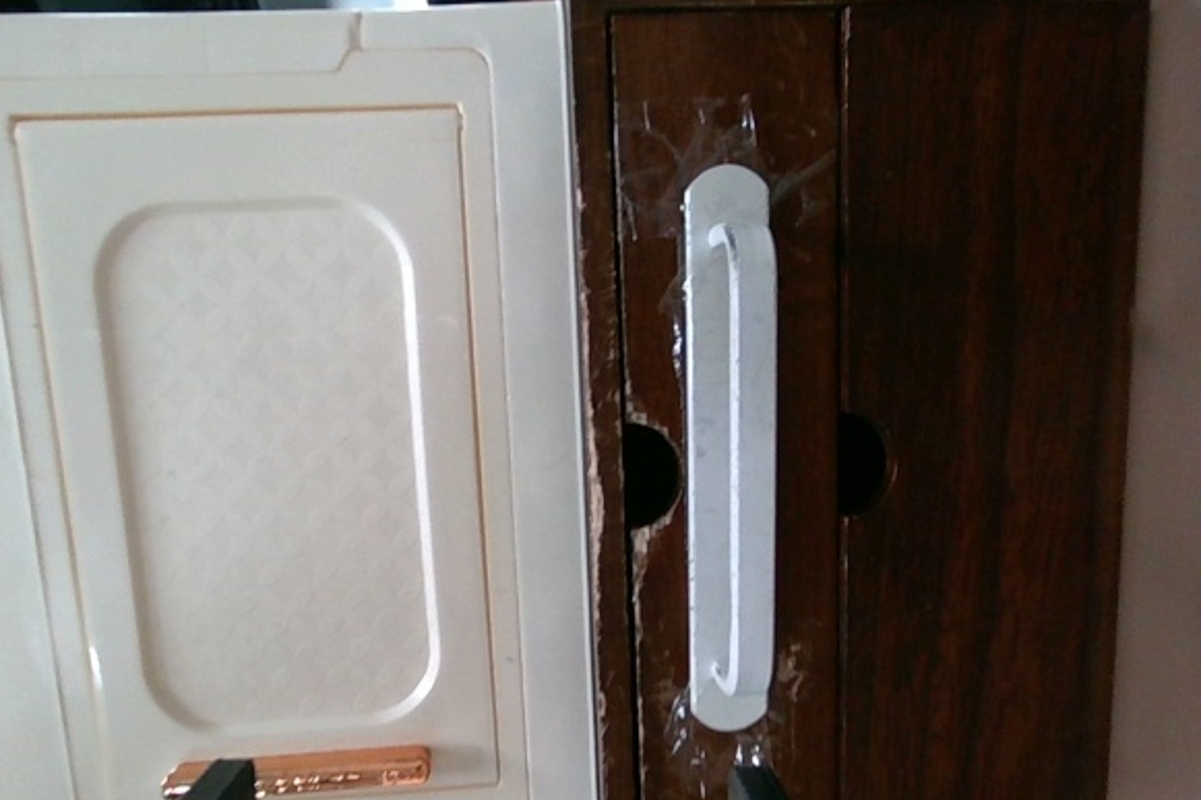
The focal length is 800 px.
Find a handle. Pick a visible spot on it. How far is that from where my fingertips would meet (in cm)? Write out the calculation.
Where the fingertips would meet: at (486, 736), depth ≈ 16.3 cm
Handle: at (730, 244), depth ≈ 27.2 cm
Forward = object depth − fingertip depth = 27.2 − 16.3 = 10.9 cm
Right of the fingertips ≈ 7.5 cm
Down from the fingertips ≈ -13.2 cm
Distance = √(forward² + right² + down²) = √(10.9² + 7.5² + (-13.2)²) = 18.7 cm
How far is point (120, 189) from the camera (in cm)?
28.1
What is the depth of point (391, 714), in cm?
32.2
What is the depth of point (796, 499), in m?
0.30
